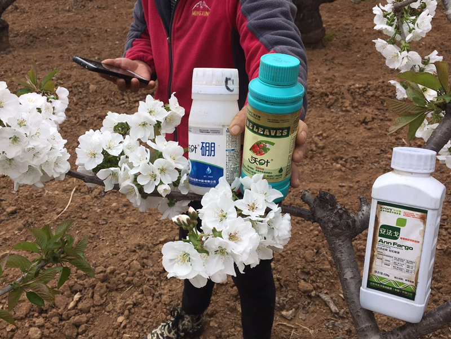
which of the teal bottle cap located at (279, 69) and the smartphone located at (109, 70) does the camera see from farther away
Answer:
smartphone
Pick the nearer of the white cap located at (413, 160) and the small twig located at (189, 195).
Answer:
white cap
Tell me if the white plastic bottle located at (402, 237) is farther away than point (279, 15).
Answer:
nope
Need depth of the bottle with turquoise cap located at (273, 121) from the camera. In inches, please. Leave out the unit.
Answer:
32.7
